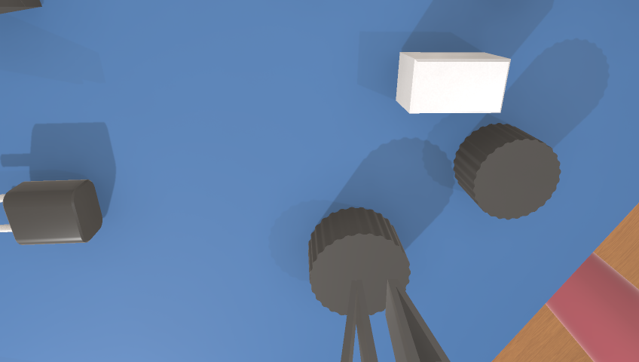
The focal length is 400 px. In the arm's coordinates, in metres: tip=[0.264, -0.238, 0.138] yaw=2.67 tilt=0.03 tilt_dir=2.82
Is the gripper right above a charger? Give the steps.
Charger: pixel (52, 212)
Going straight down, the gripper lands at: (332, 141)
Gap right in the picture ~ -0.153 m
Gap up in the picture ~ -0.026 m
Picture right, in the arm's axes = (cos(yaw), sin(yaw)) = (cos(2.67), sin(2.67)) = (-0.891, 0.454)
Picture up, in the arm's axes = (-sin(yaw), cos(yaw)) = (-0.454, -0.891)
Move = gap right * picture right + gap up * picture up = -0.153 * (-0.891, 0.454) + (-0.026) * (-0.454, -0.891) = (0.148, -0.046) m
New position = tip + move = (0.264, -0.238) + (0.148, -0.046) = (0.412, -0.284) m
Distance to move = sqrt(0.148**2 + (-0.046)**2) = 0.155 m
Lined up (within 0.02 m)? 0.155 >= 0.02, so no
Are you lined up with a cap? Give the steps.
Cap: pixel (355, 257)
Going straight down, the gripper lands at: (332, 141)
Gap right in the picture ~ 0.010 m
Gap up in the picture ~ -0.059 m
Picture right, in the arm's axes = (cos(yaw), sin(yaw)) = (cos(2.67), sin(2.67)) = (-0.891, 0.454)
Picture up, in the arm's axes = (-sin(yaw), cos(yaw)) = (-0.454, -0.891)
Move = gap right * picture right + gap up * picture up = 0.010 * (-0.891, 0.454) + (-0.059) * (-0.454, -0.891) = (0.018, 0.057) m
New position = tip + move = (0.264, -0.238) + (0.018, 0.057) = (0.282, -0.181) m
Distance to move = sqrt(0.018**2 + 0.057**2) = 0.060 m
Lined up (within 0.02 m)? 0.060 >= 0.02, so no
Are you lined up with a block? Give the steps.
Block: pixel (451, 82)
Going straight down, the gripper lands at: (332, 141)
Gap right in the picture ~ 0.055 m
Gap up in the picture ~ 0.038 m
Picture right, in the arm's axes = (cos(yaw), sin(yaw)) = (cos(2.67), sin(2.67)) = (-0.891, 0.454)
Picture up, in the arm's axes = (-sin(yaw), cos(yaw)) = (-0.454, -0.891)
Move = gap right * picture right + gap up * picture up = 0.055 * (-0.891, 0.454) + 0.038 * (-0.454, -0.891) = (-0.066, -0.009) m
New position = tip + move = (0.264, -0.238) + (-0.066, -0.009) = (0.198, -0.247) m
Distance to move = sqrt((-0.066)**2 + (-0.009)**2) = 0.067 m
Lined up (within 0.02 m)? 0.067 >= 0.02, so no
